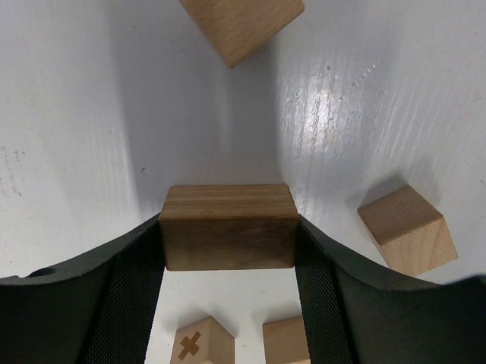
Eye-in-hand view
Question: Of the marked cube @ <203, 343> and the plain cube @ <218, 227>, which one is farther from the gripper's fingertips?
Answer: the marked cube

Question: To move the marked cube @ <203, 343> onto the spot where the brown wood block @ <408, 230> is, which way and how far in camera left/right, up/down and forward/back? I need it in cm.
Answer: right 9.9 cm, then up 7.7 cm, then back 5.0 cm

